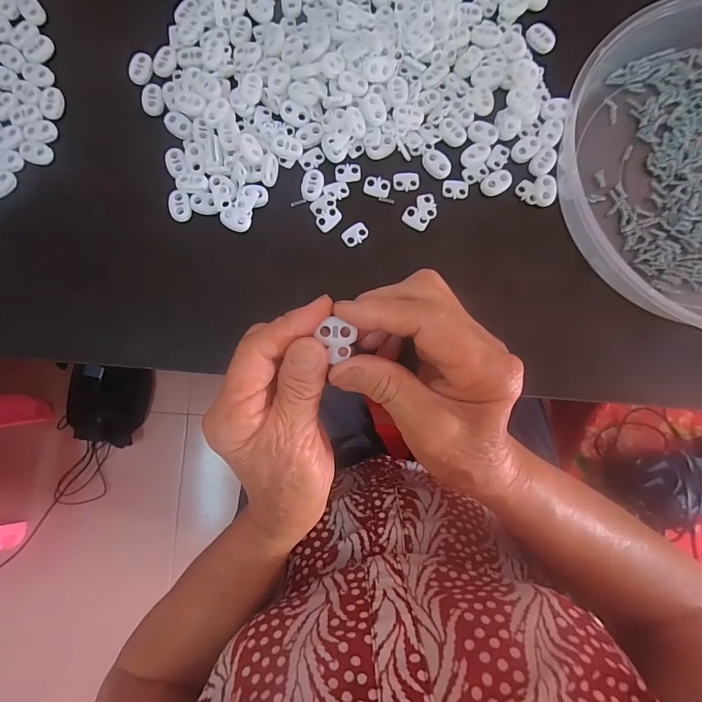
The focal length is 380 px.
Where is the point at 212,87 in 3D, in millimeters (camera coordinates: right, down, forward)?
(-100, -188, 269)

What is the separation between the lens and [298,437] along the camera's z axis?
7.28 inches

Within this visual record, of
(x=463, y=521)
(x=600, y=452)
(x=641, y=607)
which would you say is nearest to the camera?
(x=641, y=607)

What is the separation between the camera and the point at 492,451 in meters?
0.19

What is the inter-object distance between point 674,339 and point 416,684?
272 millimetres

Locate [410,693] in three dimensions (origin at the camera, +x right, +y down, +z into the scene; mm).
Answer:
(26, 157, 174)

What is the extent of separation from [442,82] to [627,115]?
0.14 metres

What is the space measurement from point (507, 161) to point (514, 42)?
89mm

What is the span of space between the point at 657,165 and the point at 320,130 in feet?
0.81

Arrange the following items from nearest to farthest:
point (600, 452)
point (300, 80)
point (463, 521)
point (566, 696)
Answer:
point (566, 696), point (300, 80), point (463, 521), point (600, 452)

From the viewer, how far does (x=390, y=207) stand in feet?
0.93

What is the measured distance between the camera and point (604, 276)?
28.6 centimetres

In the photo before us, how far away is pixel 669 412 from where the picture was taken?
62.7 cm

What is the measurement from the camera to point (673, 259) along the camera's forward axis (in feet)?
0.96

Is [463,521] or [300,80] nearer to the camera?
[300,80]

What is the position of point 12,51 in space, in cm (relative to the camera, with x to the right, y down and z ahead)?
(-25.1, -22.1, 26.6)

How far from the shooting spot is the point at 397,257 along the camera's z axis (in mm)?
281

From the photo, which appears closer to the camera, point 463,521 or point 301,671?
point 301,671

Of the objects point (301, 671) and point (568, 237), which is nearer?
point (301, 671)

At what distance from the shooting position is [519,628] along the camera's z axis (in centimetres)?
20.3

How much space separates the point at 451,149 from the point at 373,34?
10.1 cm

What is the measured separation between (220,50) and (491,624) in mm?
408

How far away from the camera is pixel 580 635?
0.21 meters
